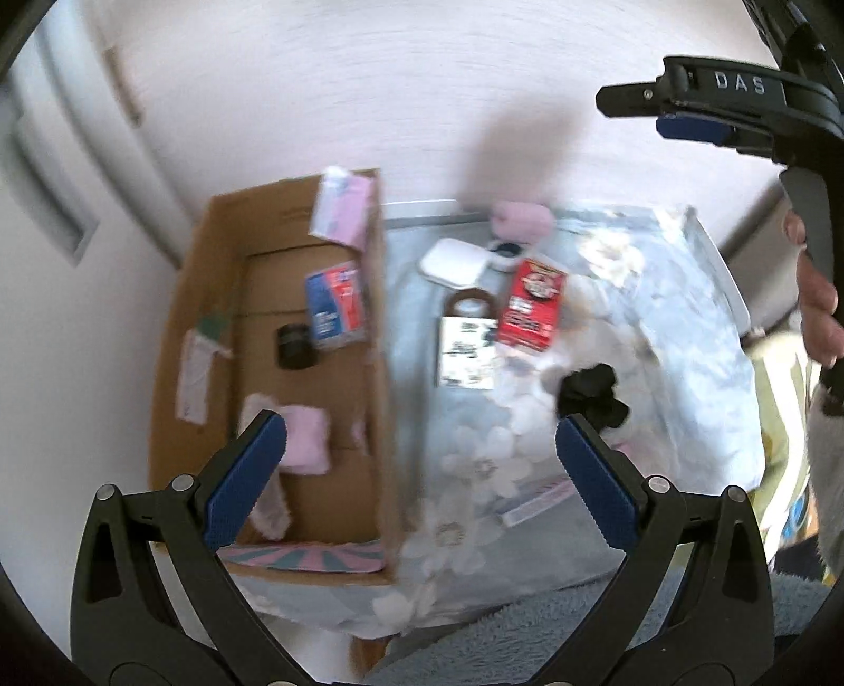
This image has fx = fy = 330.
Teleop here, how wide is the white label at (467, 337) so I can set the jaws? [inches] 2.1 inches.
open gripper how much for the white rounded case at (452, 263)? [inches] 2.7 inches.
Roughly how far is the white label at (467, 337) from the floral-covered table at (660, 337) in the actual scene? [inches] 9.7 inches.
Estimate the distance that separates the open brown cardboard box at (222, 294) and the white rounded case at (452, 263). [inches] 9.8 inches.
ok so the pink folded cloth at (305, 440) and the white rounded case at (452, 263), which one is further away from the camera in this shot The white rounded case.
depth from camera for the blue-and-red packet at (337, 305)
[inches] 11.8 inches.
